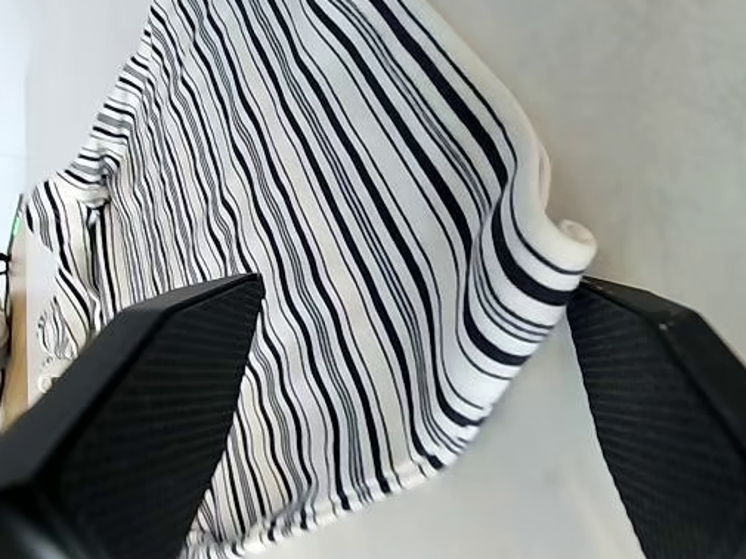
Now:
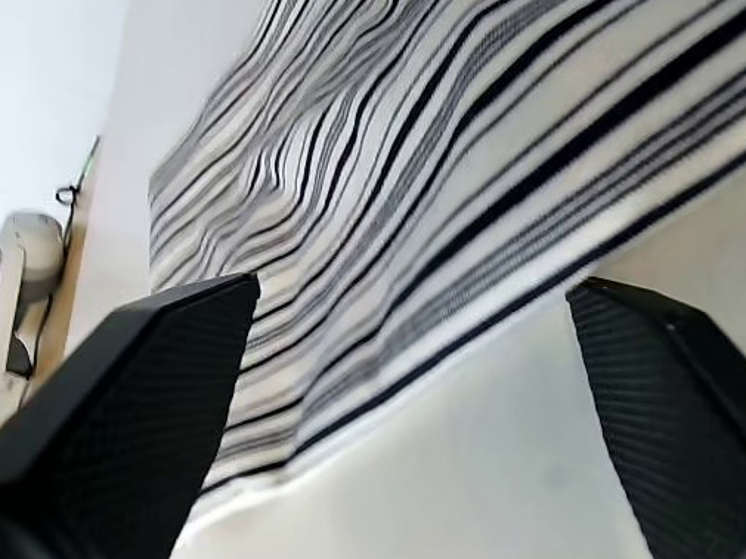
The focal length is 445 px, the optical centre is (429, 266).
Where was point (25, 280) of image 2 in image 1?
out of view
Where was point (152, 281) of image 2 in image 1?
hidden
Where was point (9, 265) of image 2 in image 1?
out of view
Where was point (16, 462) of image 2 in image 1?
on the gripper
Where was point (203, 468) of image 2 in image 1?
on the gripper
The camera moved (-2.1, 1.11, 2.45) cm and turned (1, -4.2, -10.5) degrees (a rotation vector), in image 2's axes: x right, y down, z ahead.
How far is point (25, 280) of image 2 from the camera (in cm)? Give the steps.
In image 1: out of view, so can't triangulate
Depth ≈ 63.7 cm
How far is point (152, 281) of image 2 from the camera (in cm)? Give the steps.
In image 1: hidden, so can't triangulate
Depth ≈ 29.6 cm
